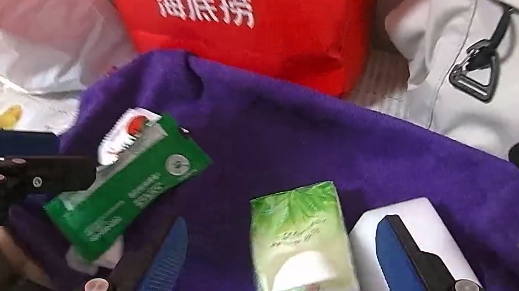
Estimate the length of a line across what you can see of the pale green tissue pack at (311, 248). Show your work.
True size: about 5.3 cm
Edges: (253, 262), (348, 240)
Size in pixels = sqrt((348 - 253)^2 + (262 - 240)^2) = 98 px
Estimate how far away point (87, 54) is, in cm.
31.0
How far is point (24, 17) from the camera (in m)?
0.245
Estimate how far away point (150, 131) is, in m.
0.256
